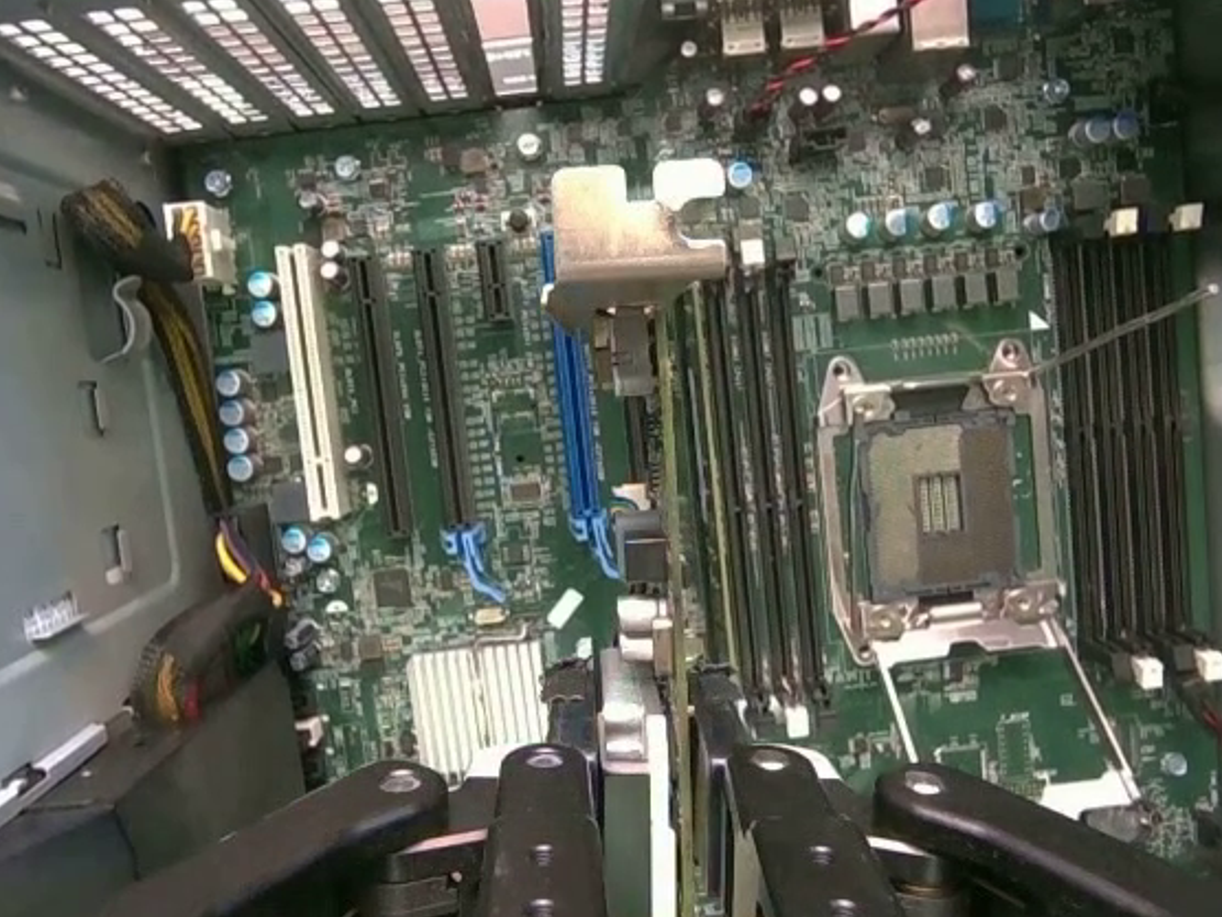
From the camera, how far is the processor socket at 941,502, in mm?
283 millimeters
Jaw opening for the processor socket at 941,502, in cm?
7.6 centimeters
